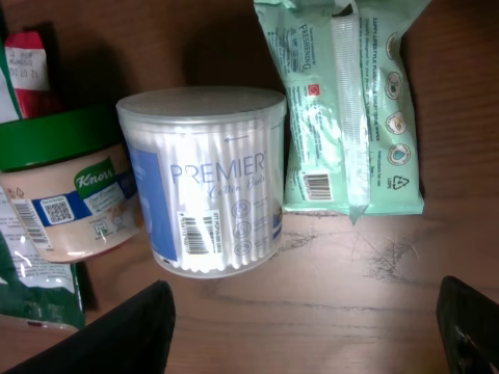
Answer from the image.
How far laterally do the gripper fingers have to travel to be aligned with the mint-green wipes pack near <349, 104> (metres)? Right by 0.024m.
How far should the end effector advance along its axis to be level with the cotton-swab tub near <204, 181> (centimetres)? 6.1cm.
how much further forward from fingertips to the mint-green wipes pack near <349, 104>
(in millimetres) 91mm.
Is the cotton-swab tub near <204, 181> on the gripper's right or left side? Left.
